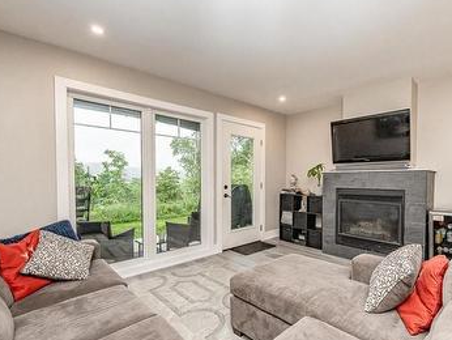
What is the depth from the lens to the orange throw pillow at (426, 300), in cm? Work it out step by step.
Opposite edges: (447, 258), (407, 331)
True size parallel to the image plane: about 40.9 cm
Apparent size = sqrt((447 - 407)^2 + (331 - 258)^2) = 83 px
Focal length: about 250 px
Depth = focal length * true size / apparent size = 250 * 40.9 / 83 = 123.2 cm
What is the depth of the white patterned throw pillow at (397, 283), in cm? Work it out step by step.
Opposite edges: (406, 244), (381, 313)
True size parallel to the image plane: about 37.7 cm
Apparent size = sqrt((406 - 381)^2 + (313 - 244)^2) = 73 px
Depth = focal length * true size / apparent size = 250 * 37.7 / 73 = 129.1 cm
